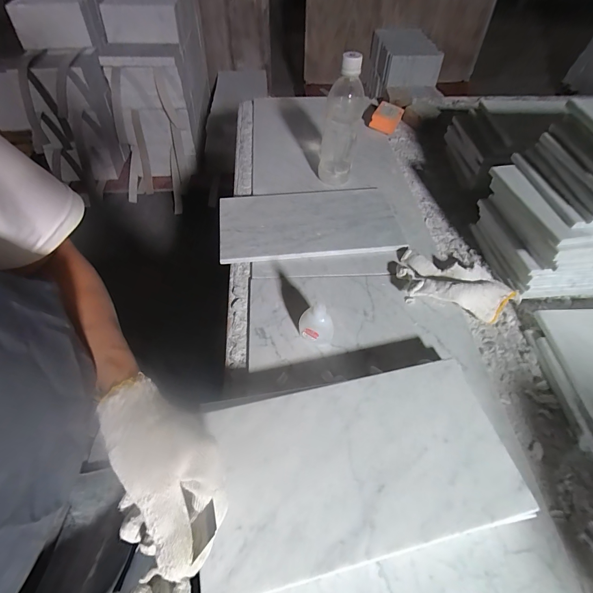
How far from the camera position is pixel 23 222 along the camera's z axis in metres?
0.254

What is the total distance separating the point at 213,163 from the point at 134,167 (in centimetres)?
39.8

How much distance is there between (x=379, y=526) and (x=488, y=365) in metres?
0.261

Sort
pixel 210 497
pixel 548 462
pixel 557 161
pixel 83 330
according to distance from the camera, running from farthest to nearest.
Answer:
pixel 557 161 → pixel 548 462 → pixel 83 330 → pixel 210 497

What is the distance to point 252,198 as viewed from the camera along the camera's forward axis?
0.592m

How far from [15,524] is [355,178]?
659mm

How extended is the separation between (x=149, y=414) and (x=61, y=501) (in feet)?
0.234

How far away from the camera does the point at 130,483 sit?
22.3 centimetres

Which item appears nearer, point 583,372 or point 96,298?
point 96,298

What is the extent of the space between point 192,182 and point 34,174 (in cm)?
145.9

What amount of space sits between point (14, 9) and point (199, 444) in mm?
2348

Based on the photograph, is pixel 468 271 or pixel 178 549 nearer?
pixel 178 549

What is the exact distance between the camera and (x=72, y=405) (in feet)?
0.724

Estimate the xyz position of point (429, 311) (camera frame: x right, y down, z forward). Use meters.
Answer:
(0.190, 0.021, 0.471)

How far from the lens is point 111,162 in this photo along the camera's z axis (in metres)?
1.626

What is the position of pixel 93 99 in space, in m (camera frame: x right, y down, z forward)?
(-0.954, -0.927, 1.459)

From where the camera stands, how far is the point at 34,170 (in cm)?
25.2

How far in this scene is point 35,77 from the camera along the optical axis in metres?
1.374

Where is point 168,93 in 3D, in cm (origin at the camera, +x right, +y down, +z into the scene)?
(-56.6, -89.8, 138.2)

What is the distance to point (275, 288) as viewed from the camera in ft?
1.593

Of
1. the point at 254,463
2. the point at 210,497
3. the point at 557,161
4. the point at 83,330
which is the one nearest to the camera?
the point at 210,497

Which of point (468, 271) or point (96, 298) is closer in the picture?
point (96, 298)

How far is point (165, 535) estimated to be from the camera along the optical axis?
0.713 feet
